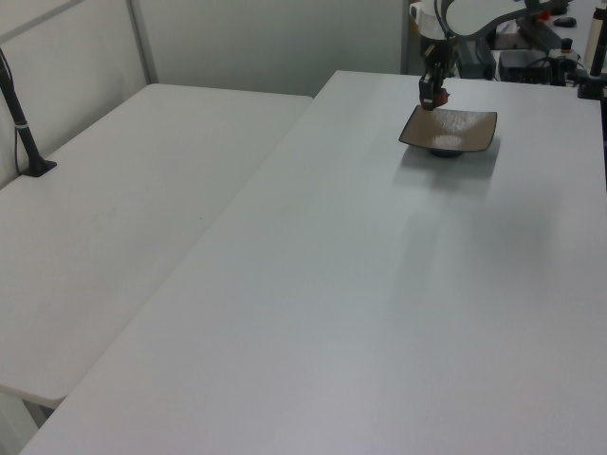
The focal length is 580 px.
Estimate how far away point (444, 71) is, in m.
1.255
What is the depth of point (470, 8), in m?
0.983
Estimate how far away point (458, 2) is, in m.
0.991
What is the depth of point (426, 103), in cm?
128.5
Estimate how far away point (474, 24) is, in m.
0.996
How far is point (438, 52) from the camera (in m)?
1.180
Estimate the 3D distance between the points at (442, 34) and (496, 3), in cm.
18.6
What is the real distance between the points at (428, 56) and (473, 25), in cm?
20.2
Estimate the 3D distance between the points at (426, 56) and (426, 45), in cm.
2.5
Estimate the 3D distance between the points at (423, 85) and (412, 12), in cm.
15.5
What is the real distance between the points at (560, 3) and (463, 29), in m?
0.157
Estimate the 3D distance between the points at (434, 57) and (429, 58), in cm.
1.3
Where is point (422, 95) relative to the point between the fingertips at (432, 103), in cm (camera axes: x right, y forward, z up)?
-3.5, -6.5, 0.4
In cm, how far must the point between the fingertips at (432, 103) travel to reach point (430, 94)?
8.6
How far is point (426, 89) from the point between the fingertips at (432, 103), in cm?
9.5
